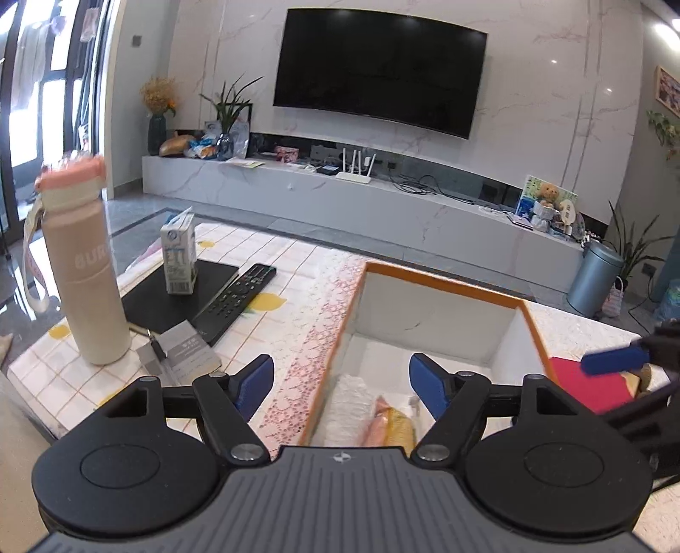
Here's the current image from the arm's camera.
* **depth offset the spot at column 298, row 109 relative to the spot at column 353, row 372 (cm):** 138
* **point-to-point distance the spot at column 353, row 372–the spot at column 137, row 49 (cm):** 261
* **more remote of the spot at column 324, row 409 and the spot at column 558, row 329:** spot at column 558, row 329
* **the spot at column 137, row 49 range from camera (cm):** 146
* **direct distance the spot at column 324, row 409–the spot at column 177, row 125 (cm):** 250
